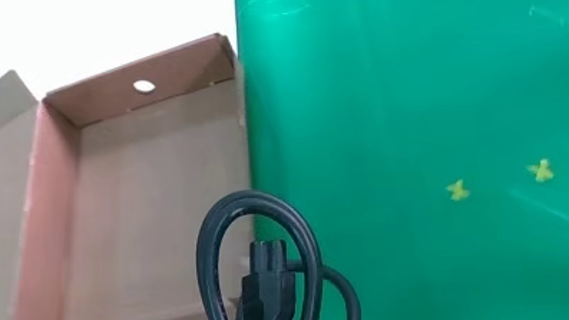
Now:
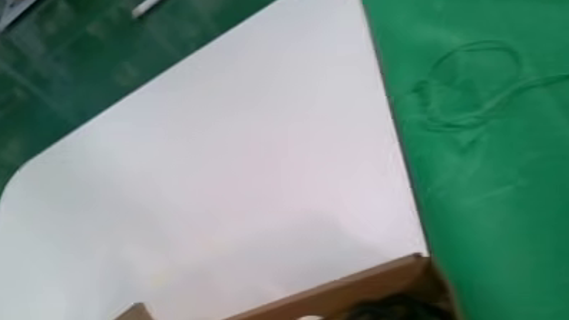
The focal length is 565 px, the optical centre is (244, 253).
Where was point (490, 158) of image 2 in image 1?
out of view
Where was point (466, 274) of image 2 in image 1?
[258, 64]
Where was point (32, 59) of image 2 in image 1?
out of view
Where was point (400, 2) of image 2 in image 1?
out of view
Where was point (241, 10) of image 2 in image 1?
out of view
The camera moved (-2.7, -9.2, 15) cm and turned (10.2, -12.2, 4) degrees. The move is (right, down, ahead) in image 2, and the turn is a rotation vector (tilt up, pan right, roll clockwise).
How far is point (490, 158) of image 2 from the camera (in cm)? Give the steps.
Same point in image 1: out of view, so can't triangulate
Depth ≈ 38.8 cm
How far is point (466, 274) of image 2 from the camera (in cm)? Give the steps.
Same point in image 1: (258, 64)
Lens distortion: small
Corrected for the turn = (258, 64) rotated by (-10.2, 12.2, -4) degrees = (368, 163)
Shift in y = 163 - 274 = -111 px
Pixels from centre = 163 - 253 = -90 px
Depth = (focal length * move down - pixels from centre * move ahead) / shift = (565 * (-9.2) - (-90) * 15) / (-111) = (-5198 - (-1350)) / (-111) = -3848 / (-111) = 34.7 cm
